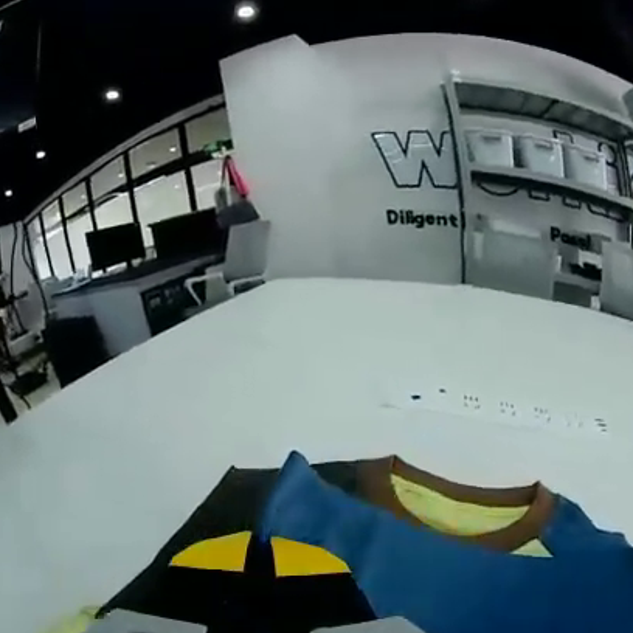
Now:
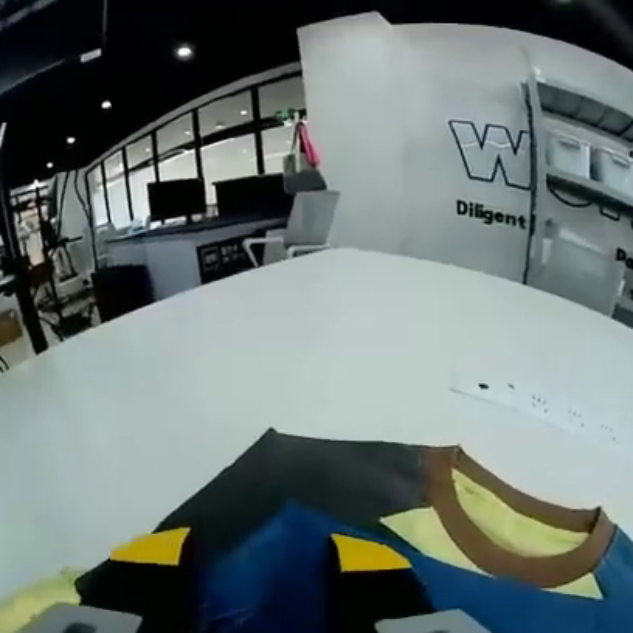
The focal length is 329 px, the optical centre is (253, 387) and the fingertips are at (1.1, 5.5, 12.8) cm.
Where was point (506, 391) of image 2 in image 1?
[438, 397]
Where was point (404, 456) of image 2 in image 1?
[347, 472]
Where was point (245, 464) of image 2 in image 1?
[215, 501]
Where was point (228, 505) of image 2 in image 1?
[206, 537]
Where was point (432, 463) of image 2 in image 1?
[371, 473]
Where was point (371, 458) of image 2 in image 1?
[320, 477]
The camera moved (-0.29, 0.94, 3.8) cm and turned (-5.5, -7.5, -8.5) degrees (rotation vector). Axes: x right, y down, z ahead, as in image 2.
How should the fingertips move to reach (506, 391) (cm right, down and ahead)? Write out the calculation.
In image 1: (438, 397)
Lens distortion: too large to triangulate
Depth by eye ≈ 23.1 cm
Right of the camera ≈ 22.8 cm
Down from the camera ≈ 0.4 cm
Offset = (right, down, depth) − fingertips = (22.8, 0.4, 23.1) − (1.1, 5.5, 12.8) = (21.7, -5.1, 10.3) cm
Between the fingers? no
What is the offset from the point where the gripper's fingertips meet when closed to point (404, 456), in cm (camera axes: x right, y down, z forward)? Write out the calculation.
In image 1: (347, 472)
Lens distortion: too large to triangulate
Depth by eye ≈ 18.3 cm
Right of the camera ≈ 9.2 cm
Down from the camera ≈ 4.2 cm
Offset = (right, down, depth) − fingertips = (9.2, 4.2, 18.3) − (1.1, 5.5, 12.8) = (8.1, -1.3, 5.5) cm
Between the fingers? no
